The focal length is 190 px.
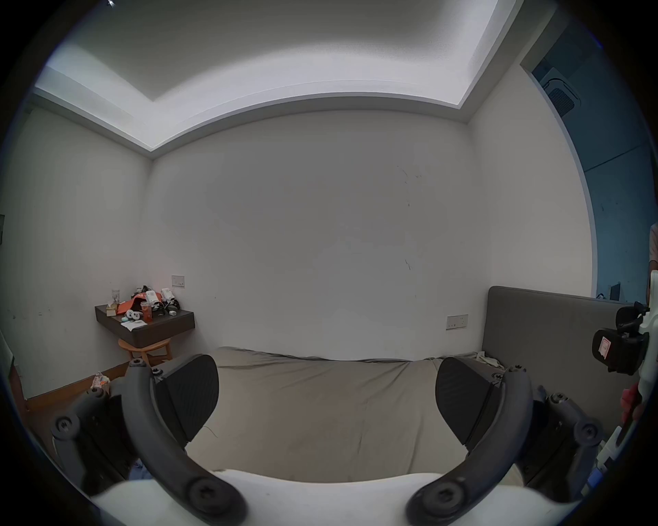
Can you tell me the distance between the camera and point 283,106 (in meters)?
1.166

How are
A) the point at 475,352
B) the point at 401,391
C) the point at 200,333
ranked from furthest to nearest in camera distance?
the point at 200,333
the point at 475,352
the point at 401,391

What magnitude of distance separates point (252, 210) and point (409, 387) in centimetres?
147.9

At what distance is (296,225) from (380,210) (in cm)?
55.6

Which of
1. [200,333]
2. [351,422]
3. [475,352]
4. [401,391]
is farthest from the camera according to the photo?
[200,333]

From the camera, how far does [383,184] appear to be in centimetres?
119.3

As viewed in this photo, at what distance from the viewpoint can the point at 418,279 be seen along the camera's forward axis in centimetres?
116.6

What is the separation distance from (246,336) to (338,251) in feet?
2.963

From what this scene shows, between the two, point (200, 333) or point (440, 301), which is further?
point (200, 333)

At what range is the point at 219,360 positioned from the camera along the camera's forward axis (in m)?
1.048

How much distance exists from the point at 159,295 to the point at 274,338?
42.91 inches

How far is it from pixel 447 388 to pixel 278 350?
4.500 ft

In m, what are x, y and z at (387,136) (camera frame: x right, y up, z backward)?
(0.428, 0.932, -1.191)

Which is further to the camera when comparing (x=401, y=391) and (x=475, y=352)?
(x=475, y=352)

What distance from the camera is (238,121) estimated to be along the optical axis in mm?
1254

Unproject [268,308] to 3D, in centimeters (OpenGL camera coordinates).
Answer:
(-41.4, -30.3, -126.2)

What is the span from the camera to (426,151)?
1.162 m

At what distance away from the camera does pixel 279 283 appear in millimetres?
1254

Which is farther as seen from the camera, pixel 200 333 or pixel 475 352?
pixel 200 333

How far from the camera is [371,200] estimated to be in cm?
119.9

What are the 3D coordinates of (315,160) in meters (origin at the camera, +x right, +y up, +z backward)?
(-0.096, 0.722, -1.239)

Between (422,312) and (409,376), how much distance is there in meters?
0.423

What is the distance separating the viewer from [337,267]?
121.7 cm
